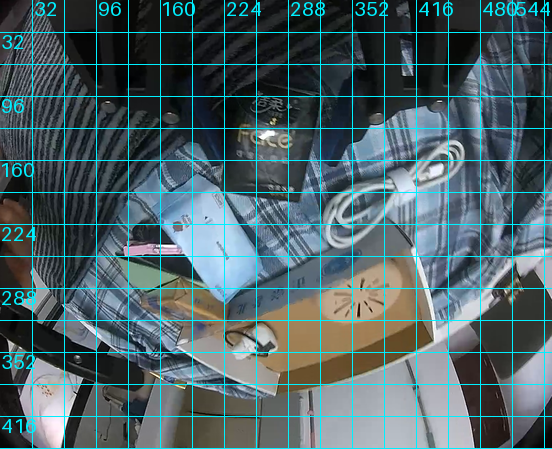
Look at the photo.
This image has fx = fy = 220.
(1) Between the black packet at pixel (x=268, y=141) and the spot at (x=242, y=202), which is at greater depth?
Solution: It's the spot at (x=242, y=202).
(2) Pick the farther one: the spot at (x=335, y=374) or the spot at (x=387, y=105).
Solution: The spot at (x=335, y=374), it's more distant.
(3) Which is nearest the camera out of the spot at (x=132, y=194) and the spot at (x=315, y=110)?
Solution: It looks like the spot at (x=315, y=110) is nearer.
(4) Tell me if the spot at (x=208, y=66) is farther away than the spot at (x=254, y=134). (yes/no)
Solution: no
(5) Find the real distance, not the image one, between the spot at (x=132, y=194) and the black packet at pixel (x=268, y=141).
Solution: 11.5 centimeters or so.
